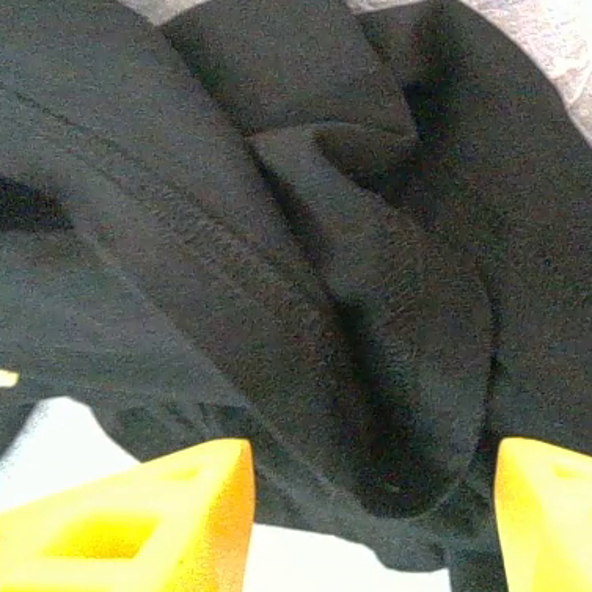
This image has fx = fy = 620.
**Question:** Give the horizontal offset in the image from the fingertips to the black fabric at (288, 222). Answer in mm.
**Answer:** Left: 18 mm

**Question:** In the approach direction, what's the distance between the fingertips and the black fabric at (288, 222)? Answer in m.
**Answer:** Roughly 0.05 m

